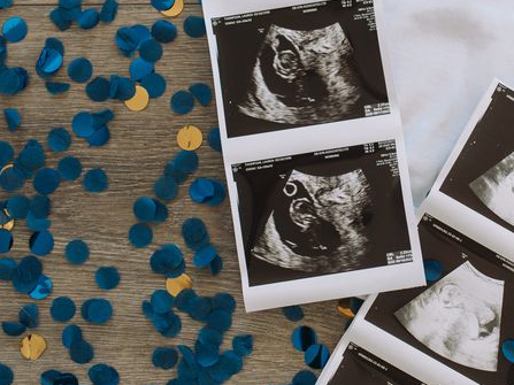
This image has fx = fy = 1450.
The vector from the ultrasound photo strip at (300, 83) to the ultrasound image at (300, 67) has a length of 10 millimeters.
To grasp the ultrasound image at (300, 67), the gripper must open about 102 millimeters.
